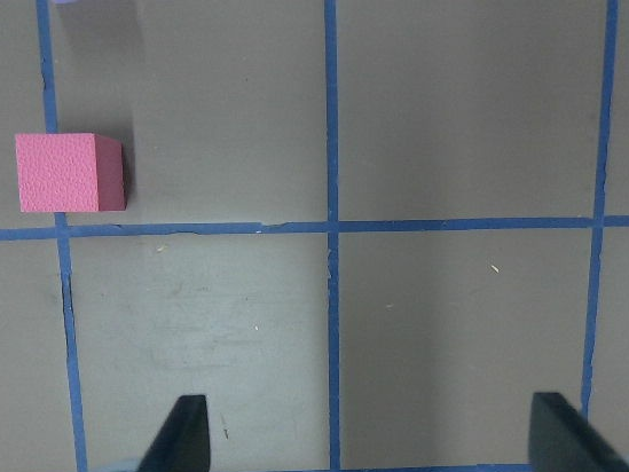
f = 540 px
Could you tell me how far to the left or right the pinkish-red block is from the fingers, in centimetres? Number only. Positive means left. 21.5
Project the fingertip-to-pinkish-red block vector onto the approach axis: how long is it, in centimetres? Number only. 26.2
Vertical offset of the pinkish-red block w.r.t. gripper axis, end-effector frame. Use centimetres. Number only. Count down as positive. -6.1
